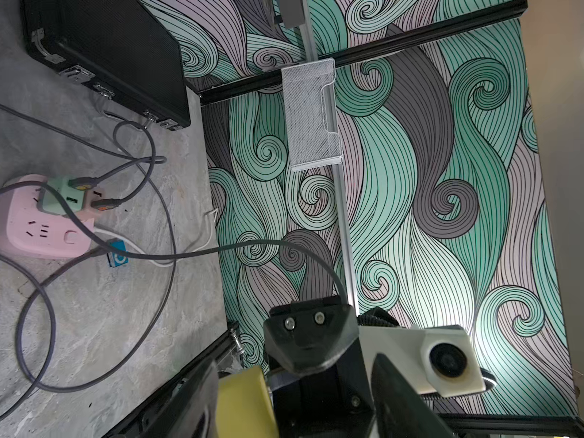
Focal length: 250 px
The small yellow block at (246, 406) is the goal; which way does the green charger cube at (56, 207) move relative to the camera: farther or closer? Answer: closer
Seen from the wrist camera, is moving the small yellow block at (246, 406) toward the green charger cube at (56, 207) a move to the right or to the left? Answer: left
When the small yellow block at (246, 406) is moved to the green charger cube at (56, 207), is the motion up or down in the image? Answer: up
